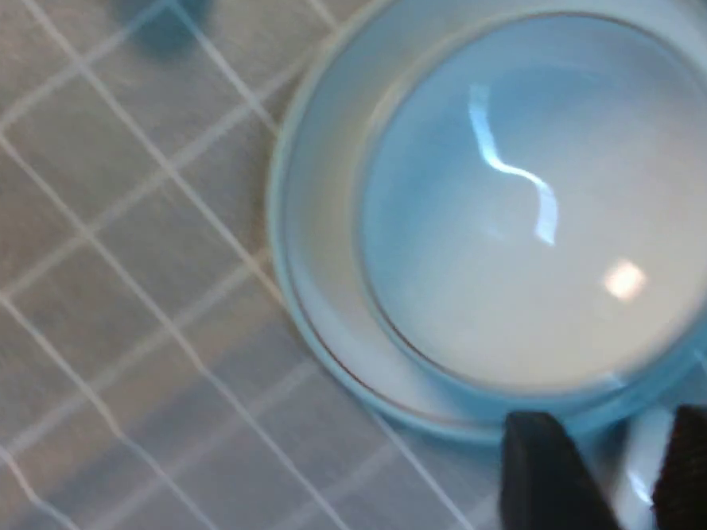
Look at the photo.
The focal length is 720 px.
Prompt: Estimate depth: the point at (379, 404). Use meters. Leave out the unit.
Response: 0.260

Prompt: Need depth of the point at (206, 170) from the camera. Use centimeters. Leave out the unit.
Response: 26.1

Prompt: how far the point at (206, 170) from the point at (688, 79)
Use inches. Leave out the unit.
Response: 6.7

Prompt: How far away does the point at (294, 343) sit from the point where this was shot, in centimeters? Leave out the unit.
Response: 27.1

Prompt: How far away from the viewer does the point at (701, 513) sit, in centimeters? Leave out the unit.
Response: 10.9

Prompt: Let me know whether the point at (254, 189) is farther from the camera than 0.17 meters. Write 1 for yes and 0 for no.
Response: 1

